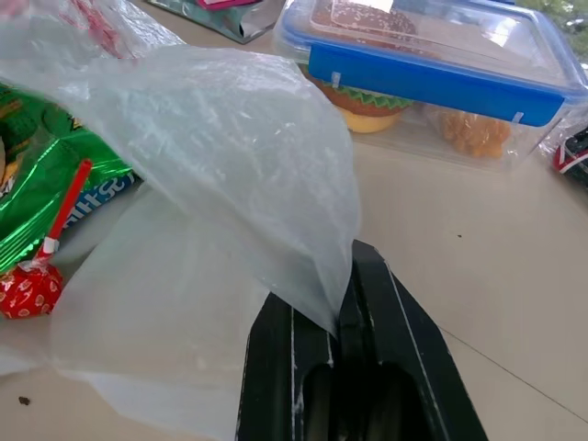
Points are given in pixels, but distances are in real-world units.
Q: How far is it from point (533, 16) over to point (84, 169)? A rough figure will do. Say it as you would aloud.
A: Thirty-two centimetres.
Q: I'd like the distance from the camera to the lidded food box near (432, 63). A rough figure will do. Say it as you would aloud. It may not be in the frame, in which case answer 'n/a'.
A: Twenty-one centimetres.
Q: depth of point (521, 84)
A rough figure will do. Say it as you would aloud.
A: Twenty-one centimetres.
